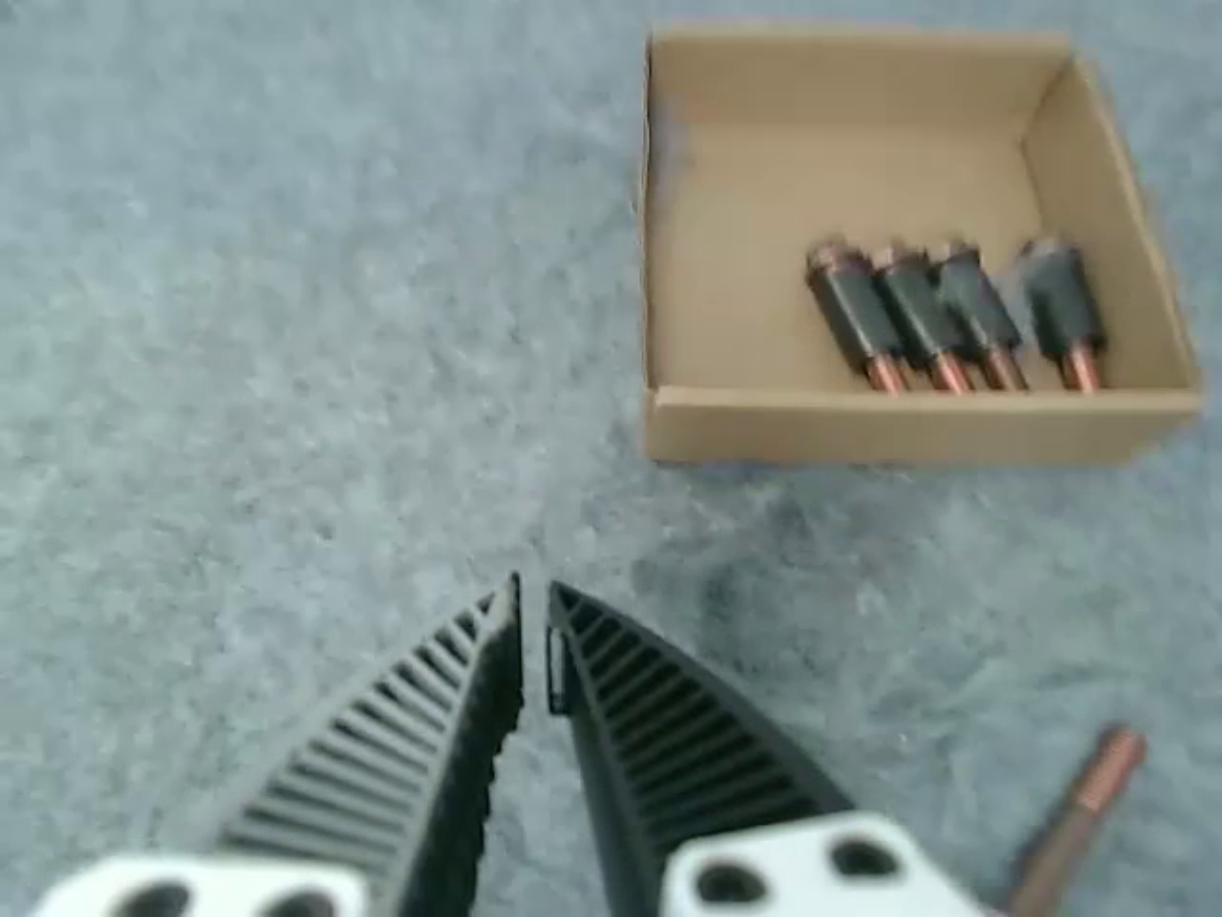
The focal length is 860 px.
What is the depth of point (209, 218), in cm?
28.5
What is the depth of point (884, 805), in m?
0.212
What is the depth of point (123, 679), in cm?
22.8
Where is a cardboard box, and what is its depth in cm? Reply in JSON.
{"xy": [917, 426], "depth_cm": 23.1}
